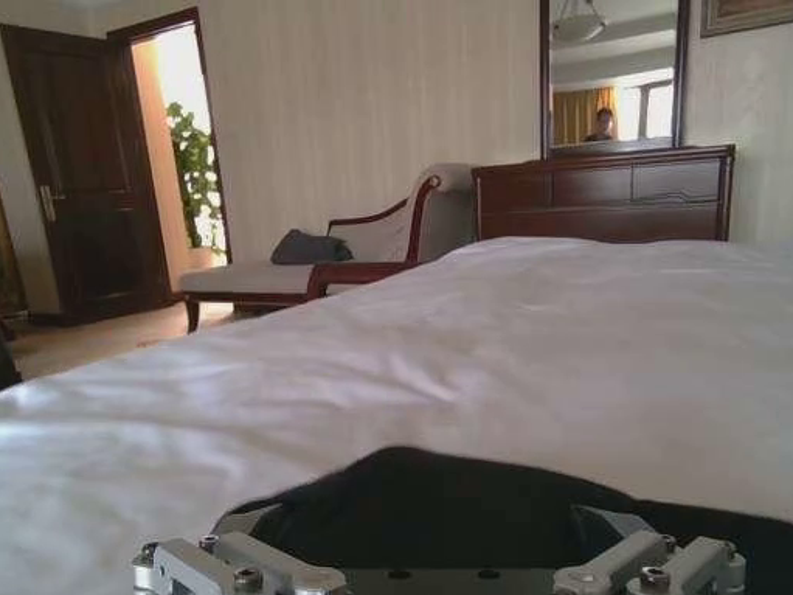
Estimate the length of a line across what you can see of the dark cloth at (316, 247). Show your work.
True size: about 43.1 cm
Opposite edges: (277, 247), (346, 247)
Size in the image = 346 - 277 = 69 px
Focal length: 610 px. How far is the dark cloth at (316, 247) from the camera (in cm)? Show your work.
Distance from the camera = focal length * true size / size in the image = 610 * 43.1 / 69 = 381.0 cm
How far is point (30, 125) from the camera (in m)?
3.941
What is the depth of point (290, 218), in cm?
415.8
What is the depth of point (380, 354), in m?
0.534
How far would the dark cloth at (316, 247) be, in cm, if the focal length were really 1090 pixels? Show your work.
Distance from the camera = focal length * true size / size in the image = 1090 * 43.1 / 69 = 680.9 cm
